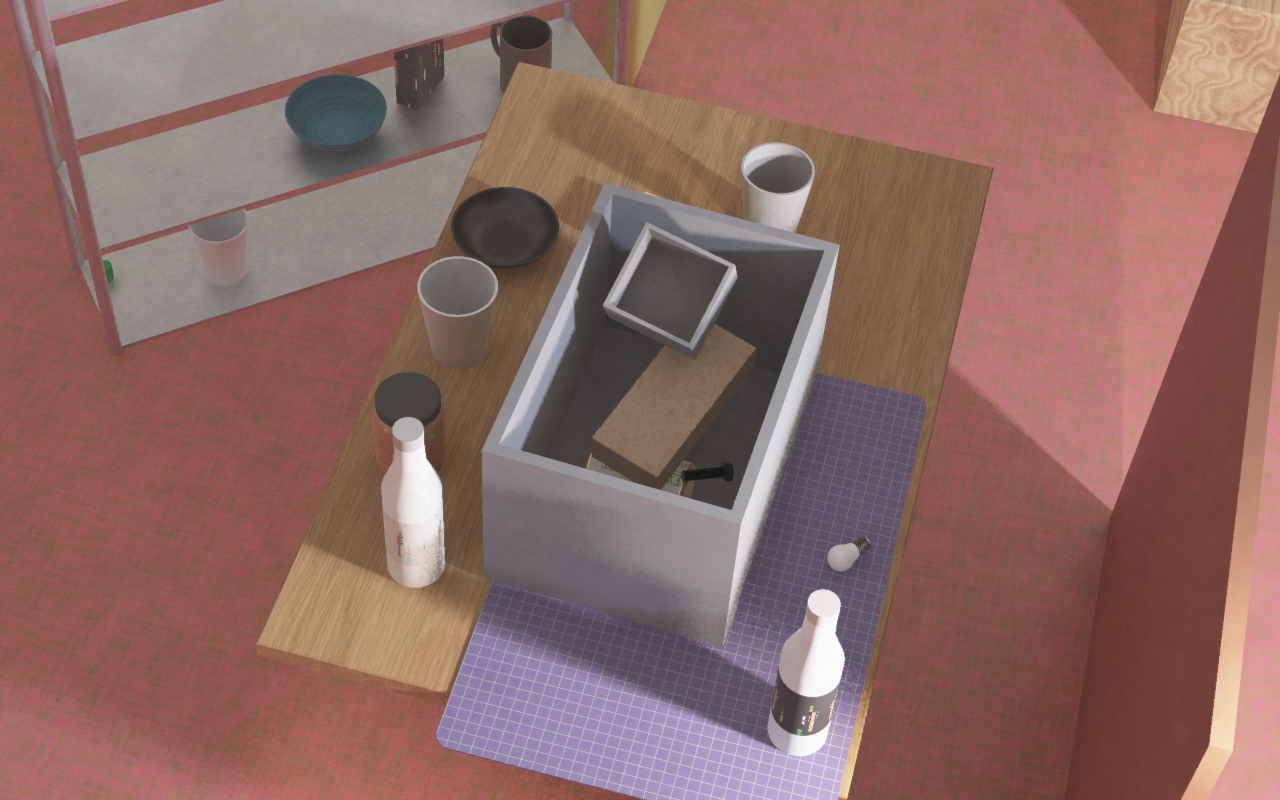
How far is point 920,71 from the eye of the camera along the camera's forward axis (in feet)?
12.116

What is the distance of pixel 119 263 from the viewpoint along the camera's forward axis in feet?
10.902

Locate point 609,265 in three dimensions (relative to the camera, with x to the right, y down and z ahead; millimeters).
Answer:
(-34, -149, 2363)

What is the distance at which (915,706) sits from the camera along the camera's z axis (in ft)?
9.538

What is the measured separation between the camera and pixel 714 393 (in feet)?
7.308

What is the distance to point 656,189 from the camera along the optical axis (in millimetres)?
2590

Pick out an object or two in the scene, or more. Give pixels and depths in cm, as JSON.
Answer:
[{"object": "bin", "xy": [670, 290], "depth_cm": 225.9}, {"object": "jar", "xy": [413, 403], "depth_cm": 223.3}]

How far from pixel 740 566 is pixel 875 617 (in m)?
0.179

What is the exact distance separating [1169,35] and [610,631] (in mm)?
1988

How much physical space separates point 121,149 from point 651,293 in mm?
1231

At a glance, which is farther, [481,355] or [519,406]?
[481,355]

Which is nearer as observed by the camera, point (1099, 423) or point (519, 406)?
point (519, 406)

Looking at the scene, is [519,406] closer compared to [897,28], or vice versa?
[519,406]

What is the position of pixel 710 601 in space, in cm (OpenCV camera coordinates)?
(7.0, 20.1, 213.1)

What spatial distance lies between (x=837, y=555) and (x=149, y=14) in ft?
6.487

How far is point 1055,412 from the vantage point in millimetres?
3238

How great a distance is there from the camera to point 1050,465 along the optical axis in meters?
3.174

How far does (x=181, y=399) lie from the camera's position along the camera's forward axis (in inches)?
124.90
